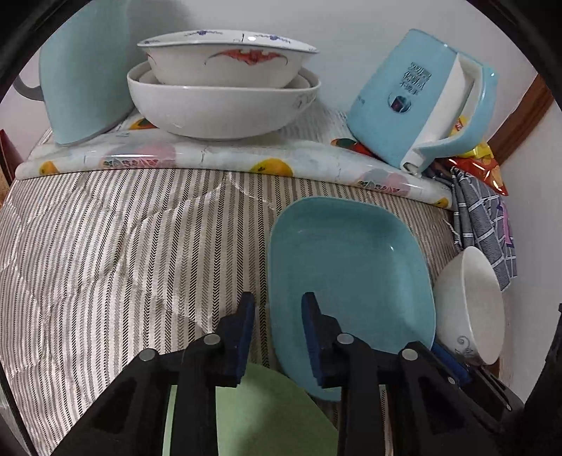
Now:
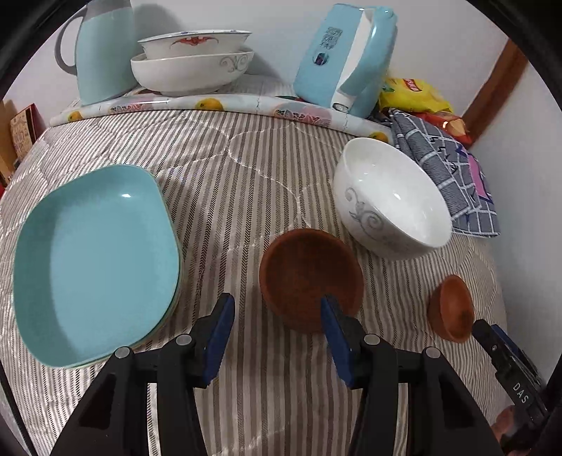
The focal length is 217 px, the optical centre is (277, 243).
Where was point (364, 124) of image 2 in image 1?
[432, 189]
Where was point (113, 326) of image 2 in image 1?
out of view
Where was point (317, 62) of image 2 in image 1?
[394, 107]
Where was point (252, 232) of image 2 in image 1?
hidden
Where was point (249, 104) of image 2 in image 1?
[327, 170]
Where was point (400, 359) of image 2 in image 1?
on the gripper
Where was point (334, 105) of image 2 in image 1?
[406, 165]
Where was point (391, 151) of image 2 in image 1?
[475, 253]
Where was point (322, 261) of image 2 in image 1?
hidden
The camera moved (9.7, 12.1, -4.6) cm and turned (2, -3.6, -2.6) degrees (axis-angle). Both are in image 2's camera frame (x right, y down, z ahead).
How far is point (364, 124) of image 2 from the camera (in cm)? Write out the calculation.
In image 1: (432, 189)
Lens distortion: too large to triangulate
Estimated depth ≈ 25.9 cm
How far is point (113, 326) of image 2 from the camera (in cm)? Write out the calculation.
In image 1: out of view, so can't triangulate
Estimated depth ≈ 10.7 cm
